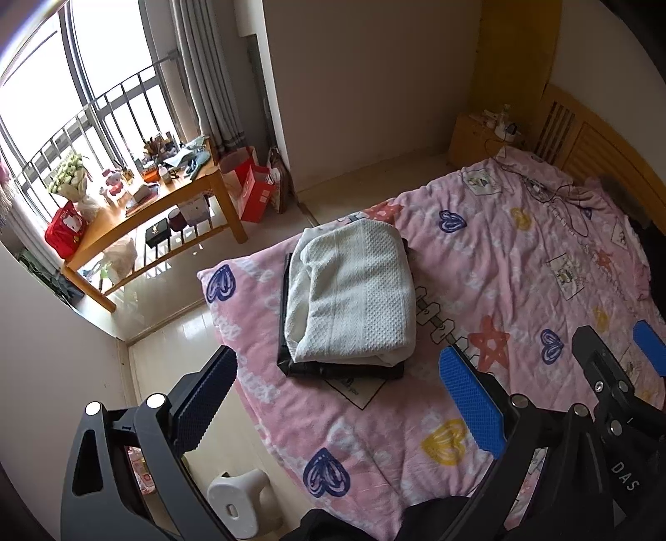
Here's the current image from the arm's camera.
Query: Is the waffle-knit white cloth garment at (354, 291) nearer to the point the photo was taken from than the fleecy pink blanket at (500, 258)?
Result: Yep
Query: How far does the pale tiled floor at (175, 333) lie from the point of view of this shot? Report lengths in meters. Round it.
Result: Approximately 1.14 m
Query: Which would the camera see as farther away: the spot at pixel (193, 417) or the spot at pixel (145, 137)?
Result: The spot at pixel (145, 137)
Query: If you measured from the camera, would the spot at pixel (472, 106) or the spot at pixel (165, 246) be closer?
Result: The spot at pixel (165, 246)
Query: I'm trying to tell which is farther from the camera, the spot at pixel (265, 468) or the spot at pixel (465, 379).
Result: The spot at pixel (265, 468)
